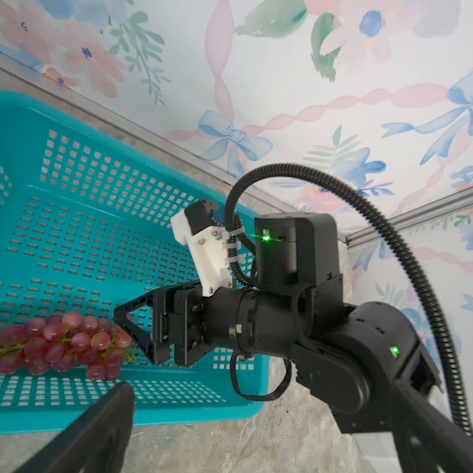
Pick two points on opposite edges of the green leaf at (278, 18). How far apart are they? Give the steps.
Physical span ≈ 7.4 cm
Edge pixels: (244, 18), (304, 18)
Apparent span = 304 - 244 = 60 px
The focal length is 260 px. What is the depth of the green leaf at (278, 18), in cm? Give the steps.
Depth = focal length · physical span / apparent span = 260 · 7.4 / 60 = 32.1 cm
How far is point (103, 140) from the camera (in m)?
0.290
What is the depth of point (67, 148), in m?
0.289
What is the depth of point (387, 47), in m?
0.359
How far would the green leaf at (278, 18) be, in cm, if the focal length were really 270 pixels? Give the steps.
Depth = focal length · physical span / apparent span = 270 · 7.4 / 60 = 33.3 cm
